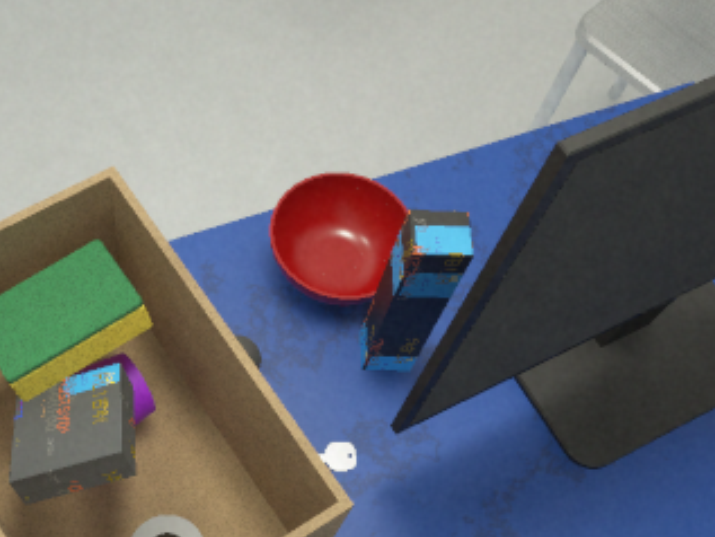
1. So how far away from us is the spot at <646, 402> in this picture in cm? Tell me briefly.
About 84.5 cm.
2. What is the distance between the camera and the spot at <138, 238> in cm? Tell me briefly.
Roughly 69.4 cm.
3. Has the sponge at <62, 319> got more than 50 cm of space between it and the camera? (Y/N)
Y.
4. How far back from the lens is the bowl at <337, 235> in cm? Tell me briefly.
It's 88.4 cm away.
5. Is the spot at <165, 452> farther from the camera than the spot at <168, 213>? (Y/N)
N.
